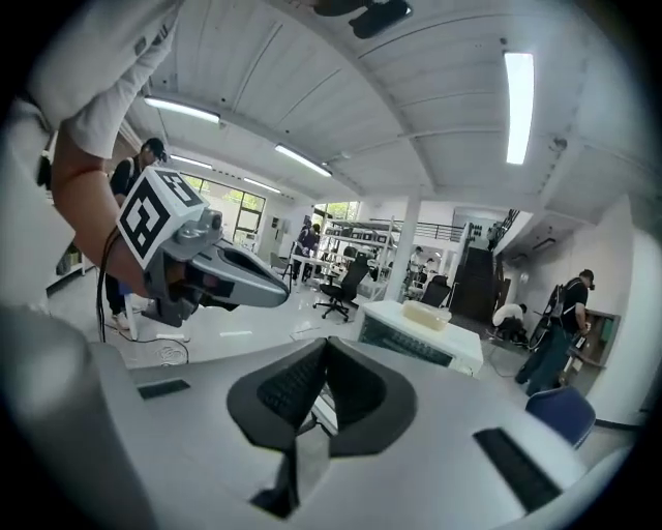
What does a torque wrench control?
How tightly a fastener is turned.
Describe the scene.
A wide fisheye view shows a bright indoor workspace with a pale ceiling, strip lights and several people. Dark gripper jaws are in the foreground, and on the left an arm reaches in with a grey device carrying a black-and-white marker cube. Desks, shelves and office chairs are further back.
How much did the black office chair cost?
The photo doesn't show the chair's price, so I can't tell.
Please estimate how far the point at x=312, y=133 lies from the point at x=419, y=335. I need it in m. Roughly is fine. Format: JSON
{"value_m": 3.0}
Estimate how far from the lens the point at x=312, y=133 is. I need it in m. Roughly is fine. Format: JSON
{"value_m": 2.2}
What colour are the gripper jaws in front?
The gripper jaws in front are black.
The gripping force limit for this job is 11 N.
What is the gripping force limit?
The gripping force limit is 11 N.
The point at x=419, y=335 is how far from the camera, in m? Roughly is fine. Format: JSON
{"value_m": 0.4}
